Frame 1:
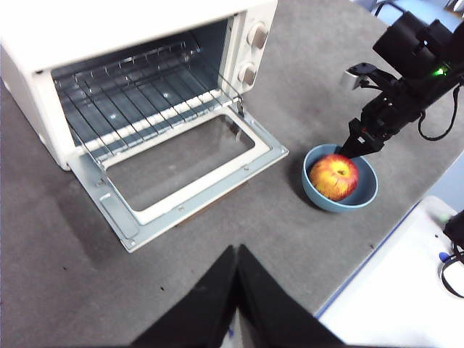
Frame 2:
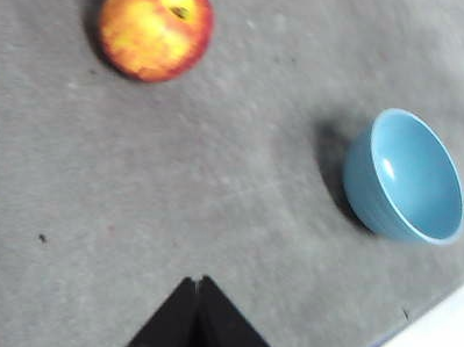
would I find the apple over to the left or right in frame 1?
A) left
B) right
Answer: B) right
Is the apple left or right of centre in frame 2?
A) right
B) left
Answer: B) left
